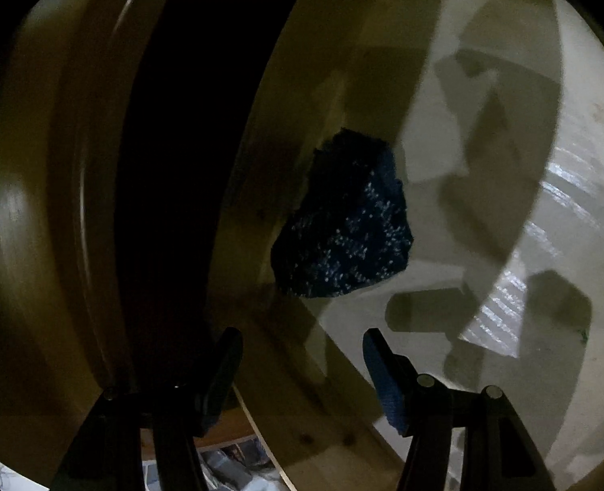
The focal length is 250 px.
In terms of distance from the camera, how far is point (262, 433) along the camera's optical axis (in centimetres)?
10.1

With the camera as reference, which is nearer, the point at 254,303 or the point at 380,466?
the point at 380,466

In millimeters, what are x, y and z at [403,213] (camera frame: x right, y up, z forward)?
(52, 17, 120)

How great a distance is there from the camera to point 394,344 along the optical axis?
0.12 metres

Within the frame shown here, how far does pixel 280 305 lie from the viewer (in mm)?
202

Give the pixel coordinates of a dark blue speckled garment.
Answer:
[346, 229]

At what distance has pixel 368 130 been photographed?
140mm

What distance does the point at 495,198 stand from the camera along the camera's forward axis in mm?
84

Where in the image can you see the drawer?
(487,213)

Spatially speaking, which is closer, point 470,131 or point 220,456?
point 470,131

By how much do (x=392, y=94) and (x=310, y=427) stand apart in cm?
20.3

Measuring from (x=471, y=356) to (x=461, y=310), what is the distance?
2.4 cm

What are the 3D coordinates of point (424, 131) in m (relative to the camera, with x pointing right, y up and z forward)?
(0.065, 0.062, 0.111)

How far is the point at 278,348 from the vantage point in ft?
0.55

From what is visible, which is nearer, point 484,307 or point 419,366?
point 484,307

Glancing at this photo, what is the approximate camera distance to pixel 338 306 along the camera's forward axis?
0.16 metres

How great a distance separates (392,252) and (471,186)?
53mm

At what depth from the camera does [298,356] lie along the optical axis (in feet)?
0.55

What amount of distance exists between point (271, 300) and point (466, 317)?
5.93 inches
